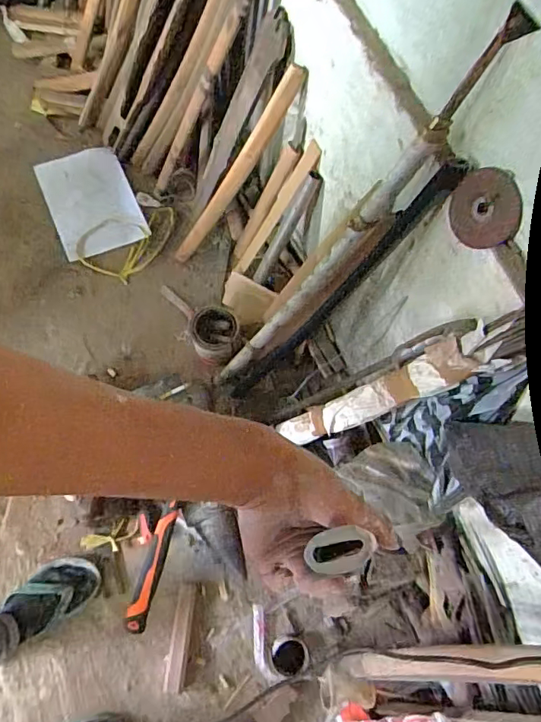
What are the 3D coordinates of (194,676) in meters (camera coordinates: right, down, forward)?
(-0.145, 0.606, 0.978)

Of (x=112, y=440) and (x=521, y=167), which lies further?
(x=521, y=167)

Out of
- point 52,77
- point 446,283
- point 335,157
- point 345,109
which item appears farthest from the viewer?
point 52,77

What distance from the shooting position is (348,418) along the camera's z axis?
0.911 meters

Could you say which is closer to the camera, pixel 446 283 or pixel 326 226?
pixel 446 283

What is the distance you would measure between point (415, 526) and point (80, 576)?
65.3 centimetres

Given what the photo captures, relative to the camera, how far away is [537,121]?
1.907ft

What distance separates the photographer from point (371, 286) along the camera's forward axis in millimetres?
1018

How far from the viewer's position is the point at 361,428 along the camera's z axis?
1.252m

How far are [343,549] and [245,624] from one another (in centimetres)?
83.4

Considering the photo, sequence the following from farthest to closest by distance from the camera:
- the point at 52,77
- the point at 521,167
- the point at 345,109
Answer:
1. the point at 52,77
2. the point at 345,109
3. the point at 521,167

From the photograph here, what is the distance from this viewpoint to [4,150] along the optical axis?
1.428m

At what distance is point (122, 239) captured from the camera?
1.332 meters

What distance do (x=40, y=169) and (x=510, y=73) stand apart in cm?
124.4

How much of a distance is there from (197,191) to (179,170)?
0.078 m

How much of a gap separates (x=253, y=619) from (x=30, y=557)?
0.472m

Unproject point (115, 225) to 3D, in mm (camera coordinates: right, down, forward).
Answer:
(-412, -360, 1351)

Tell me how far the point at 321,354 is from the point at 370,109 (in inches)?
21.98

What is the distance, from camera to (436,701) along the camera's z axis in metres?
0.973

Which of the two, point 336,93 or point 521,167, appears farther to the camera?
point 336,93

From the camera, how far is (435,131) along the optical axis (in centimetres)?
66.4

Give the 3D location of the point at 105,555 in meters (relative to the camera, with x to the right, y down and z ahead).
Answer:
(-0.338, 0.401, 1.046)

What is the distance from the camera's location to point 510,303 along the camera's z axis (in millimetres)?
670
